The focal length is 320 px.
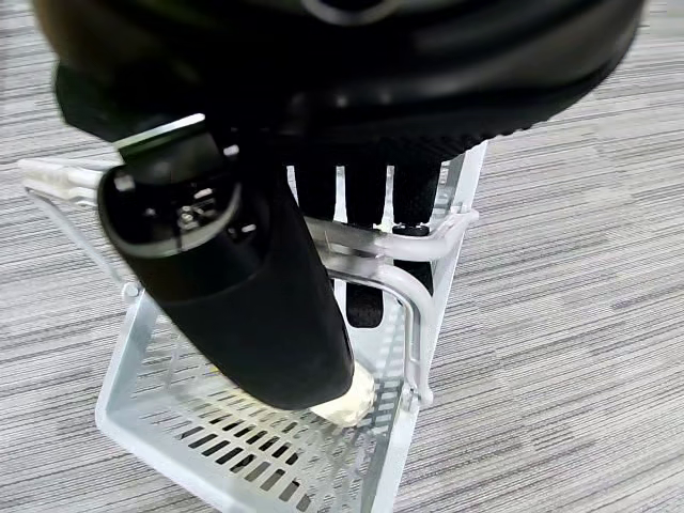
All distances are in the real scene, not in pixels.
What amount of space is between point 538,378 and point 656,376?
0.821 ft

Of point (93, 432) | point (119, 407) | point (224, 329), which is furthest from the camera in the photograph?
point (93, 432)

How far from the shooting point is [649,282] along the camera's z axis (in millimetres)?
710

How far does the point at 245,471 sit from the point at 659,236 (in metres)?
0.994

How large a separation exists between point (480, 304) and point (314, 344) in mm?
664

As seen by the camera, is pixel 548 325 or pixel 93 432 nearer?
pixel 93 432

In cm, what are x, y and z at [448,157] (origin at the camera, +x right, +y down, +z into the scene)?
(2.3, -2.4, 6.9)

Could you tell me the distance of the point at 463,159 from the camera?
0.242 m

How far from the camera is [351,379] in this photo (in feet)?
0.335

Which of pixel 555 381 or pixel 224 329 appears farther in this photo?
pixel 555 381

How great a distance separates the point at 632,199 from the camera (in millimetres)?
787

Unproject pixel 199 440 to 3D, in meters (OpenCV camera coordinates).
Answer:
(-0.116, 0.142, 0.263)

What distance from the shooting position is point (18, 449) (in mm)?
525

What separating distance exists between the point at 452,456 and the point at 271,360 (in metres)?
0.620

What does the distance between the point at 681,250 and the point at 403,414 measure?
910 mm

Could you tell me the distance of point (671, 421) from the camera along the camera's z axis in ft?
1.988

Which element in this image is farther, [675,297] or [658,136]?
[658,136]

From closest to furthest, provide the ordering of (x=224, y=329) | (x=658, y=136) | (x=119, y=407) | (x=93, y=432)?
1. (x=224, y=329)
2. (x=119, y=407)
3. (x=93, y=432)
4. (x=658, y=136)

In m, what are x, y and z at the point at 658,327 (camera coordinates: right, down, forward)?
(0.668, 0.128, 0.673)

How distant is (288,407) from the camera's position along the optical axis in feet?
0.291

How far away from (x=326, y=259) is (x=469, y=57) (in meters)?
0.062

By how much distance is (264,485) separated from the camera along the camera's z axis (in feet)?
0.795

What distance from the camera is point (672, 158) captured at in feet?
2.768
